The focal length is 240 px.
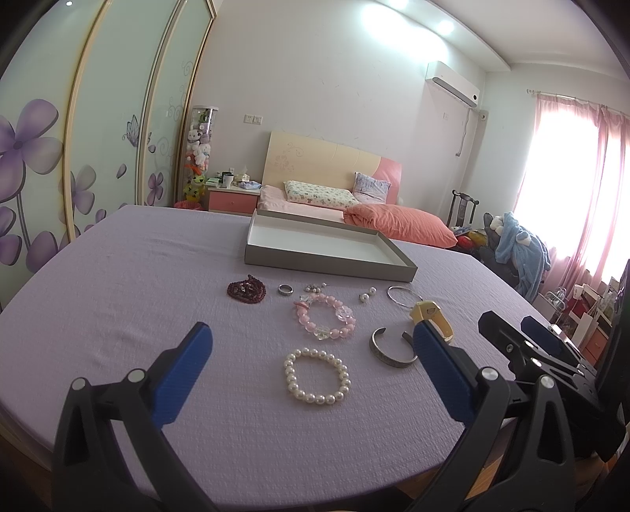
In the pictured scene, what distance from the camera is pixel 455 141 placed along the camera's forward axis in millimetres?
2531

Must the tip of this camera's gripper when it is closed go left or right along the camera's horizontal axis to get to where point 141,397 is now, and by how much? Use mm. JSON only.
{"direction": "left", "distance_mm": 53}

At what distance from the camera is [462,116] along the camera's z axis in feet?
7.78

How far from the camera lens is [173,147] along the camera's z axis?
1750 millimetres

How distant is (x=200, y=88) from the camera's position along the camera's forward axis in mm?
1714

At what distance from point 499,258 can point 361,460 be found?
2.17m

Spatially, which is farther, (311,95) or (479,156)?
(479,156)

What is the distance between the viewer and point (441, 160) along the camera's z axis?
8.576ft

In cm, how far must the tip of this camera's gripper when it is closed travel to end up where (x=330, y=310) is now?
20.2

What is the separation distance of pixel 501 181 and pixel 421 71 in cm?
164.1

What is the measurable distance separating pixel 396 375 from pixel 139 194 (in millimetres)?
1752

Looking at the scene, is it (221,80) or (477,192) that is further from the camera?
(477,192)

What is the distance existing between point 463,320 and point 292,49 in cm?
260.3

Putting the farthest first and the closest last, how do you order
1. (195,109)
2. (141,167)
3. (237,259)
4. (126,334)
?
(195,109), (141,167), (237,259), (126,334)

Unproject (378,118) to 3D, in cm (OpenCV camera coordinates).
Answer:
(70.0, -149.7, 224.3)

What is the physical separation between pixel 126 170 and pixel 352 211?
1570 millimetres

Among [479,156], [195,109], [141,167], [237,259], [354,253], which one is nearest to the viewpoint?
[237,259]

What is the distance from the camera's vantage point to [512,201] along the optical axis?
2.03 meters

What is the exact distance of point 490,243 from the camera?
1.83 meters

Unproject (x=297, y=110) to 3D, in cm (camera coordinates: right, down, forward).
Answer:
(-16.0, -144.1, 205.4)

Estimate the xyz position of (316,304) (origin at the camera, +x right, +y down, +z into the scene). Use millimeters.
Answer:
(4, 66, 335)

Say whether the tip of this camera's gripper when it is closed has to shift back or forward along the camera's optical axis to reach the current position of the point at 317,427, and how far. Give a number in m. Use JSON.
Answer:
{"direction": "forward", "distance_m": 0.038}

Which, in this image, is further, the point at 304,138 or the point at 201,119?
the point at 304,138

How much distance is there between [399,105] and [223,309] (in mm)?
2822

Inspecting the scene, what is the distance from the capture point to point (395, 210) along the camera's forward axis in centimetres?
151.0

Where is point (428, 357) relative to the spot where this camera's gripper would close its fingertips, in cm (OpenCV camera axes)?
(5.0, 0.9, -4.0)

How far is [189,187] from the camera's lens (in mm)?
1964
